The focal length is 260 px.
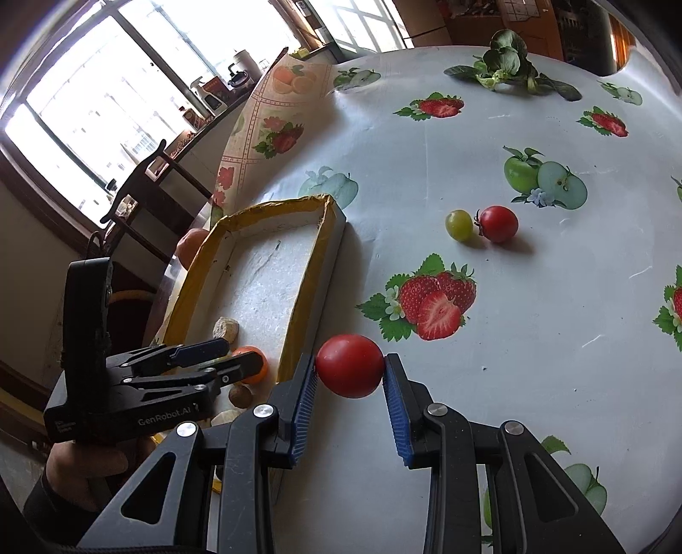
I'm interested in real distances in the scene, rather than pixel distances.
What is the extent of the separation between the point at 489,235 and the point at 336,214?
144 mm

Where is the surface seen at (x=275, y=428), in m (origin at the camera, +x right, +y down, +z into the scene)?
(-0.023, 0.042, 0.072)

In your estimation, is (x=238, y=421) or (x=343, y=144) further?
(x=343, y=144)

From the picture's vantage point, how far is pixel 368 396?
178 mm

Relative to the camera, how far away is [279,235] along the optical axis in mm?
312

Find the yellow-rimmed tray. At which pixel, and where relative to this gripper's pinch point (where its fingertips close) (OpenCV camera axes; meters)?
(313, 273), offset (-0.029, -0.053, 0.088)

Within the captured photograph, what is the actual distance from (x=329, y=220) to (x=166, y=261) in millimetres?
1134

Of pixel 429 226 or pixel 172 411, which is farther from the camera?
pixel 429 226

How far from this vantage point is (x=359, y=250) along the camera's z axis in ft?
0.817

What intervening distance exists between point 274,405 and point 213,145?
137.0 cm

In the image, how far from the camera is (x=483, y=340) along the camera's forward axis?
16.2 centimetres

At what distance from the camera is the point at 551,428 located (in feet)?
0.355

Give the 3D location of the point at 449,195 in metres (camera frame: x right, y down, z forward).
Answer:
(0.098, -0.094, 0.228)

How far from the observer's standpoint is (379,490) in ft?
0.450

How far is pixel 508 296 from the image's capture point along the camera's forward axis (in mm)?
167

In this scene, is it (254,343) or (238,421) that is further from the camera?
(254,343)

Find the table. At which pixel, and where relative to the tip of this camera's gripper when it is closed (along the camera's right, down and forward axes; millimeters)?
(490,324), offset (99, -14, 35)

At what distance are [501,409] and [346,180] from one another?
0.282 m

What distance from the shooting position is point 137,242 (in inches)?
35.07
